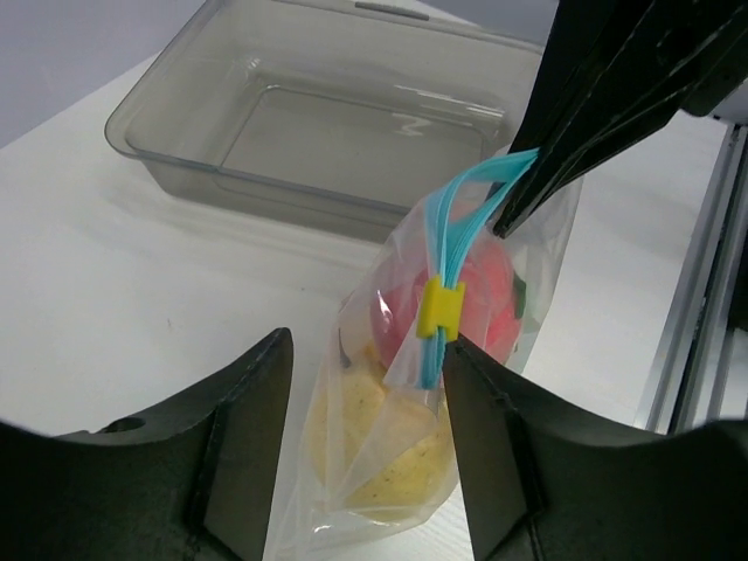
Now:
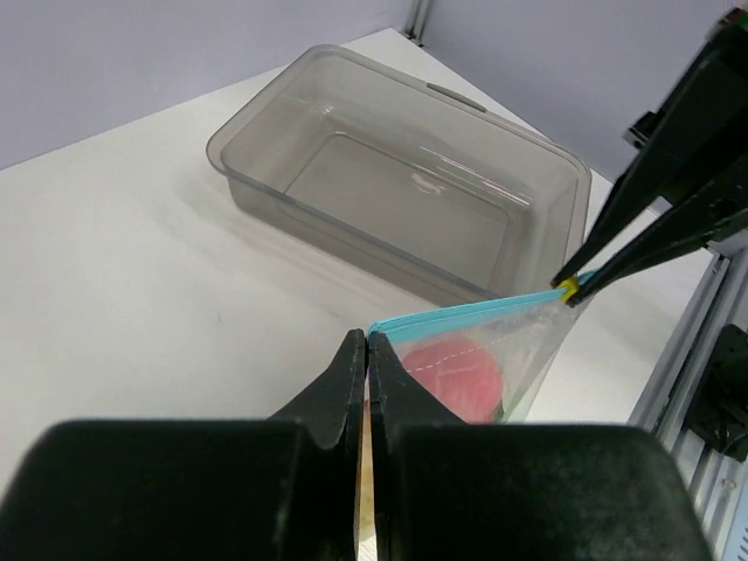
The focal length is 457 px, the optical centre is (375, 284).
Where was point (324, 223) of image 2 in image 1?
[259, 187]
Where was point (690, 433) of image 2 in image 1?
[737, 331]
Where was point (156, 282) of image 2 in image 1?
[90, 298]
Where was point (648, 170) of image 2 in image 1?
moved
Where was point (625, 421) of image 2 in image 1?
[660, 335]
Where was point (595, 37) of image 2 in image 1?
out of view
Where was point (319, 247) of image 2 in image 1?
[270, 217]
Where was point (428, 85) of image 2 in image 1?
[356, 5]
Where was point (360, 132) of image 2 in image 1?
[296, 81]
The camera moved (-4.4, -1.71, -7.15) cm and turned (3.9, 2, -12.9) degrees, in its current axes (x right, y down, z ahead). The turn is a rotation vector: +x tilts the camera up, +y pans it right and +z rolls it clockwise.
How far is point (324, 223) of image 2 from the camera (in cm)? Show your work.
In image 1: (259, 187)
Lens distortion: small
Without the rotation = (259, 187) rotated by (-3.9, -2, 12.9) degrees = (265, 193)
Parallax in x = 265 - 324 = -59 px
Pixels from centre = 265 - 375 = -110 px
Depth = (focal length * move right - pixels from centre * move ahead) / parallax = (457 * (-4.4) - (-110) * (-7.15)) / (-59) = (-2010.8 - 786.5) / (-59) = -2797.3 / (-59) = 47.4 cm
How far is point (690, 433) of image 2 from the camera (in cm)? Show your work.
In image 1: (737, 331)
Lens distortion: small
Without the rotation = (737, 331) rotated by (-3.9, -2, 12.9) degrees = (694, 438)
Parallax in y = 438 - 433 = 5 px, too small to triangulate
Depth ~ 52.3 cm
